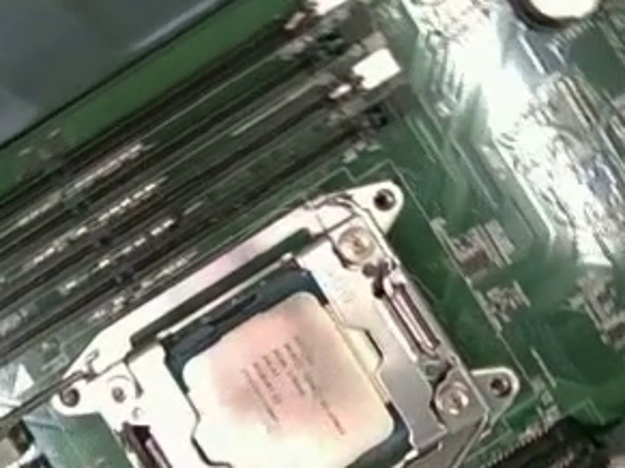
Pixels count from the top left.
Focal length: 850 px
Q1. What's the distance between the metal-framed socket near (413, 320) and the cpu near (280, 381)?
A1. Roughly 1.4 in.

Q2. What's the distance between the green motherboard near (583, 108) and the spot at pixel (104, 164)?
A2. Roughly 4.9 in.

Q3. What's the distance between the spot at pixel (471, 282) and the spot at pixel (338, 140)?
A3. Roughly 2.0 in.

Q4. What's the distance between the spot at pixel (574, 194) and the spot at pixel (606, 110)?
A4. Roughly 0.9 in.

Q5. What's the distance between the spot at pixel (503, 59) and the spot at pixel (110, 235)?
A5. Roughly 4.3 in.

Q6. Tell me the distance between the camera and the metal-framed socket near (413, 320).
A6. I'd estimate 8.7 in.

